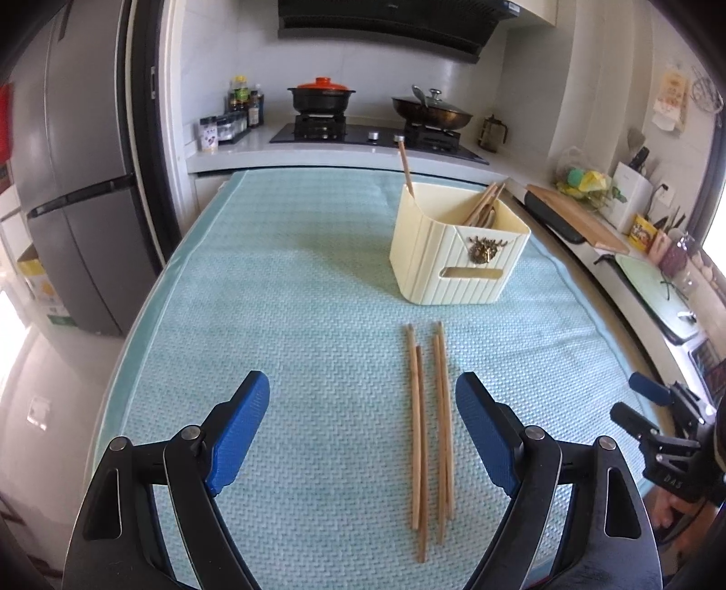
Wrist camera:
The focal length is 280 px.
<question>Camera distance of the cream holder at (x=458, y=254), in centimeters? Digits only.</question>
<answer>31.6</answer>
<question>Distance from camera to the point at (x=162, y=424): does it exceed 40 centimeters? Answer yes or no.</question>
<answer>no</answer>
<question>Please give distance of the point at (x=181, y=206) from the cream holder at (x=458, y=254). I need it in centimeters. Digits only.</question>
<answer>78.7</answer>
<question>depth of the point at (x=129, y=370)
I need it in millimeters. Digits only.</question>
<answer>241</answer>
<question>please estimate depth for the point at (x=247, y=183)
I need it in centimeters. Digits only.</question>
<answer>63.0</answer>
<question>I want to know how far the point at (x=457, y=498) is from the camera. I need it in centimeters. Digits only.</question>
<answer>19.4</answer>
